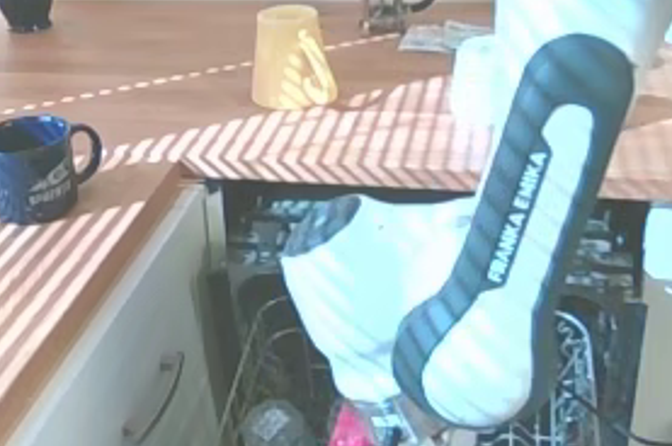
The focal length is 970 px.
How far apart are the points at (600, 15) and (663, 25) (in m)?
0.045
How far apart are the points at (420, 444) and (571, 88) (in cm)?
31.7
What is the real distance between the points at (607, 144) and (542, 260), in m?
0.077
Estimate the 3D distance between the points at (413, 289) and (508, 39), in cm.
17.8
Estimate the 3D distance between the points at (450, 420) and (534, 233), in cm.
13.3
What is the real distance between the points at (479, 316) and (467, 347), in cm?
2.1
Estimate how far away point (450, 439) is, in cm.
75.5
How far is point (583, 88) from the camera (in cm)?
53.0
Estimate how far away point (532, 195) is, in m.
0.548
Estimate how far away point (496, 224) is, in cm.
55.7
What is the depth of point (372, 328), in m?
0.680
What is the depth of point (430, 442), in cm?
72.1
